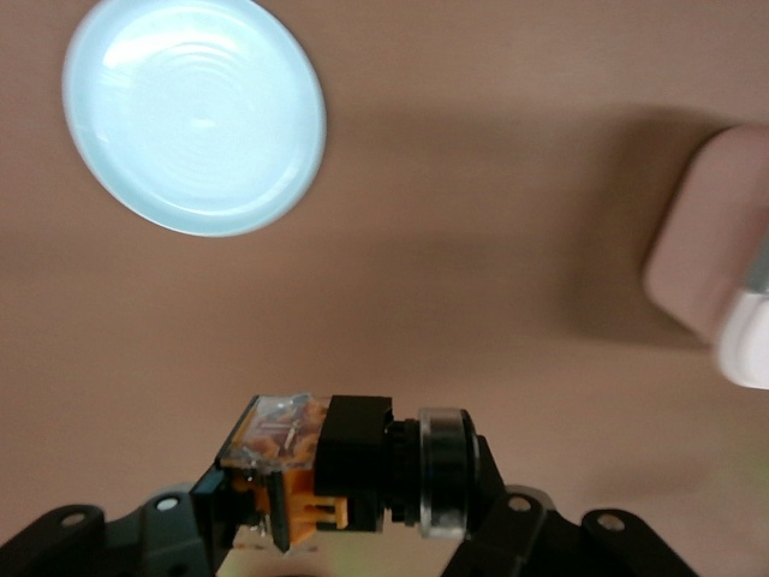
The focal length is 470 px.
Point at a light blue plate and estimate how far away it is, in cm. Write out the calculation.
Position in the image: (196, 114)
Endpoints: (66, 117), (325, 117)
Size in the image = 325 - 66 = 259 px
True size ~ 19.0 cm
Distance = focal length * true size / size in the image = 470 * 19.0 / 259 = 34.5 cm
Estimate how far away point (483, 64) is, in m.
0.397
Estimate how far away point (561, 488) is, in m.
0.644
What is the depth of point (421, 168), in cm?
42.4
